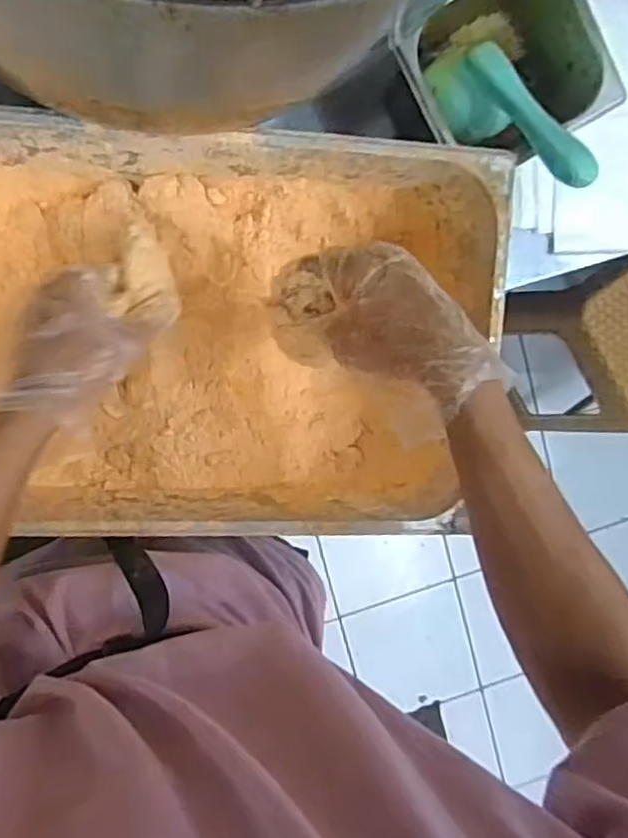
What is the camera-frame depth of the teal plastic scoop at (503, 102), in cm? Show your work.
Edge pixels: (460, 47), (583, 187)
Real size across the view ≈ 16.9 cm
Size in the image = √((583 - 460)² + (187 - 47)²) = 186 px
Focal length ≈ 670 px
Distance from the camera = focal length · real size / size in the image = 670 · 16.9 / 186 = 60.9 cm
